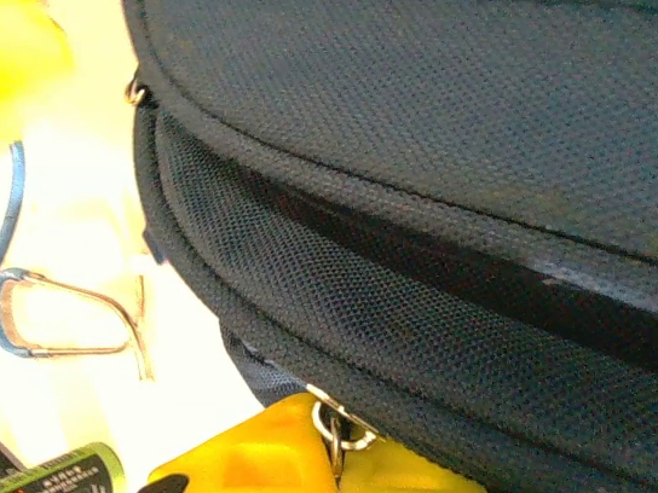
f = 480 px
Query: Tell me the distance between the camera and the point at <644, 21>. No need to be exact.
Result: 6 cm
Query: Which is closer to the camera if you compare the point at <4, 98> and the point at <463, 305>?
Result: The point at <463, 305>
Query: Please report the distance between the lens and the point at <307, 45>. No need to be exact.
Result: 8 cm
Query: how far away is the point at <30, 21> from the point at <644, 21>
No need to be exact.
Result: 12 cm
